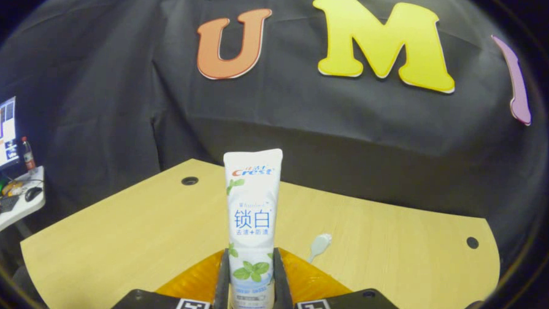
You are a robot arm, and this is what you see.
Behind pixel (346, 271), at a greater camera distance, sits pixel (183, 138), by 481 millimetres.
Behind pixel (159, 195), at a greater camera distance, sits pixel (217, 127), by 167 millimetres.
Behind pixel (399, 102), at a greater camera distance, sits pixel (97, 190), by 222 millimetres.
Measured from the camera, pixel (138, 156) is 694 millimetres away.
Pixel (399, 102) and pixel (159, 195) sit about 663 millimetres from each other.
